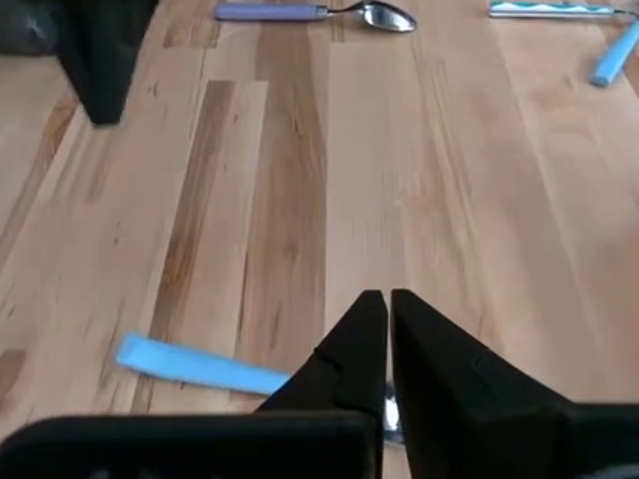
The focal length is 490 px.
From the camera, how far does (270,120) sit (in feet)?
1.10

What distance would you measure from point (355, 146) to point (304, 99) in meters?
0.06

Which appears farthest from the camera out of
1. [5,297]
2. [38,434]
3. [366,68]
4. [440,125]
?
[366,68]

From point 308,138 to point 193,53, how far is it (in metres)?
0.13

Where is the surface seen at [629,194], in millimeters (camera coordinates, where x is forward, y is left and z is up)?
(291, -190, 27)

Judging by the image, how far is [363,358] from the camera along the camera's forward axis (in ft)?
0.23

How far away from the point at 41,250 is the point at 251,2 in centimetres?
27.0

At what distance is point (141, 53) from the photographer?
382 mm

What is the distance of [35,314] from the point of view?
0.26 meters

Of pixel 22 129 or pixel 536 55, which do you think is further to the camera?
pixel 536 55

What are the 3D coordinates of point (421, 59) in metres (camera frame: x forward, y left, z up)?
(0.369, -0.078, 0.137)

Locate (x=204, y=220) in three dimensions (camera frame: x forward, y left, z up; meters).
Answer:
(0.290, 0.067, 0.011)

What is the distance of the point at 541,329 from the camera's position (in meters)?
0.25

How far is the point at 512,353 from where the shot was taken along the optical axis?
239mm

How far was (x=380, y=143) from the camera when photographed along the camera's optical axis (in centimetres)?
32.1

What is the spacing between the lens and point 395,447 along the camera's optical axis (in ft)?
0.72

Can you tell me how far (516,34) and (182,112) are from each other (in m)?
0.27

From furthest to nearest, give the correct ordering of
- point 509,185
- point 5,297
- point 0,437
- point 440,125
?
point 440,125
point 509,185
point 5,297
point 0,437

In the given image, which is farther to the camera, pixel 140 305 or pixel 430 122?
pixel 430 122

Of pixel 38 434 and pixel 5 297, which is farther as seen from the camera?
pixel 5 297

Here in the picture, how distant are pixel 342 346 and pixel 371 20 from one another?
0.37 meters

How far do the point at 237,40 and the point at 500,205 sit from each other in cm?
24.3

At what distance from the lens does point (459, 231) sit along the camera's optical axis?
0.28 meters
